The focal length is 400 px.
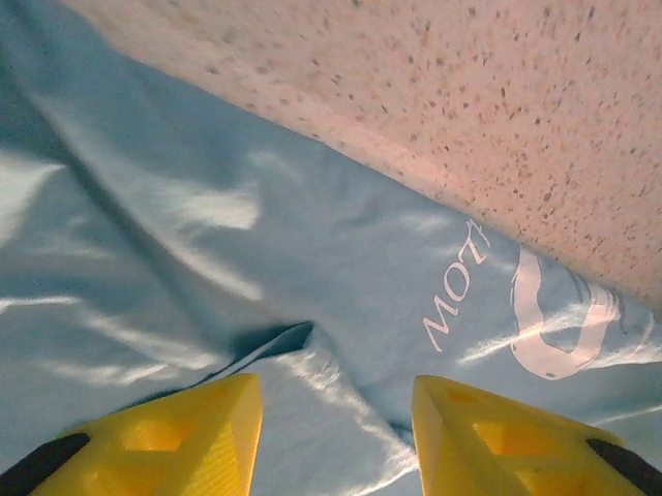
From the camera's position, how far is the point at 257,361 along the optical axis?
0.146 m

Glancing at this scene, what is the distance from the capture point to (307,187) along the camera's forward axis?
0.484ft

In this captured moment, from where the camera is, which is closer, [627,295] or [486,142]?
[486,142]

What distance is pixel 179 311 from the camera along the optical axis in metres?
0.135

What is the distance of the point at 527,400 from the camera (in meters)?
0.236

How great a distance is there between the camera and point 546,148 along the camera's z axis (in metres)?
0.192

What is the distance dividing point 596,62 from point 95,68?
0.690 feet

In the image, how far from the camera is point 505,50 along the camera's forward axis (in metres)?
0.168

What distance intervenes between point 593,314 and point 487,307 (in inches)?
3.07

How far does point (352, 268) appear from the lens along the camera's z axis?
164 millimetres

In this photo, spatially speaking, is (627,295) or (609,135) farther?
(627,295)

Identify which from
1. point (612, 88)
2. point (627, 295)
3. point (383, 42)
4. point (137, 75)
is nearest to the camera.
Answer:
point (137, 75)

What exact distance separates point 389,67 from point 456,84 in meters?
0.032

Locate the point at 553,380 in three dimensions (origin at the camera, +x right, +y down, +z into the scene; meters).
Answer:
(0.133, 0.080, 0.238)

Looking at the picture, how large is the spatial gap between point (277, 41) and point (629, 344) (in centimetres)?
26.2

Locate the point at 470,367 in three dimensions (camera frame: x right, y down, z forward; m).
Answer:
(0.070, 0.060, 0.202)

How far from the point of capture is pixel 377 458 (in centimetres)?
18.3
